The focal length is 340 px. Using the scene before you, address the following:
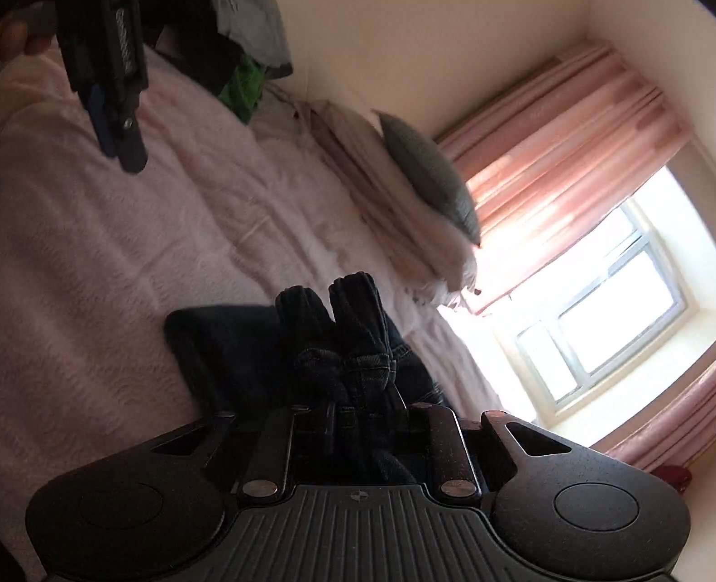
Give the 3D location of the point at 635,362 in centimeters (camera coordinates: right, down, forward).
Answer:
(239.0, 57.5, 212.6)

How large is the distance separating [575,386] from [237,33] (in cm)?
312.6

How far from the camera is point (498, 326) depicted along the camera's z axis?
267.1 cm

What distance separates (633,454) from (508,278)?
1.439 m

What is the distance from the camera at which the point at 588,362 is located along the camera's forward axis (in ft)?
7.775

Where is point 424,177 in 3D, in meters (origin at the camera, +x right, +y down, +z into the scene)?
(0.199, -0.344, 0.962)

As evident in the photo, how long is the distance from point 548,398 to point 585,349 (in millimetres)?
538

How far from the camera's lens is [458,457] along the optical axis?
6.6 cm

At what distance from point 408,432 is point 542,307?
2.893m

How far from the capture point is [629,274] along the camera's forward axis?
2.238 meters

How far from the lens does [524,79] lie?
176.0 centimetres

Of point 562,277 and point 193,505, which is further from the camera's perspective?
point 562,277

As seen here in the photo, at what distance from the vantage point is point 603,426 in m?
2.013

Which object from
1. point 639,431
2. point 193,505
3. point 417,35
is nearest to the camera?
point 193,505

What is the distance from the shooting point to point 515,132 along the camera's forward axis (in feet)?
6.326

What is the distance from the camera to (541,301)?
254.6 centimetres

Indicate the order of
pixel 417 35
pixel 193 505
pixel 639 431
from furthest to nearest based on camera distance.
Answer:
pixel 639 431, pixel 417 35, pixel 193 505

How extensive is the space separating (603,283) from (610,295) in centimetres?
12.3

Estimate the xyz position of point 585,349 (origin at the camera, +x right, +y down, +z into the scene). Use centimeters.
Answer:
(196.8, 48.0, 239.6)

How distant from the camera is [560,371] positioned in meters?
2.467

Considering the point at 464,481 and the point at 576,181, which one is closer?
the point at 464,481

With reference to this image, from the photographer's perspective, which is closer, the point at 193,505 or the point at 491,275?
the point at 193,505

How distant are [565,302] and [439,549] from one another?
2.983m
